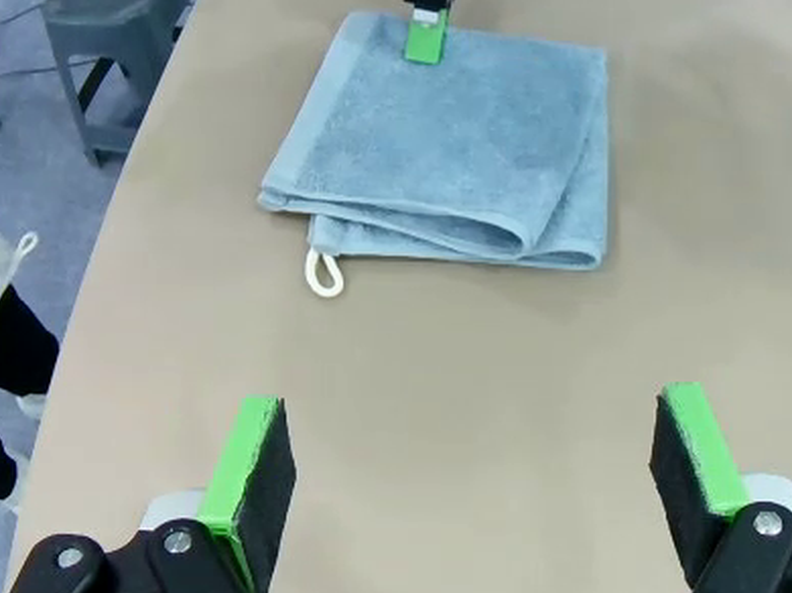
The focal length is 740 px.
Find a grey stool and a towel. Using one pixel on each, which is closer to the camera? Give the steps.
Grey stool: pixel (114, 11), depth ≈ 122.3 cm
Towel: pixel (470, 157), depth ≈ 44.8 cm
Comparison: 44.8 < 122.3
Closer to the camera: towel
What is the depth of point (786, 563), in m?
0.084
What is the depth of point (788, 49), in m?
0.528
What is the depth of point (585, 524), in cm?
33.4
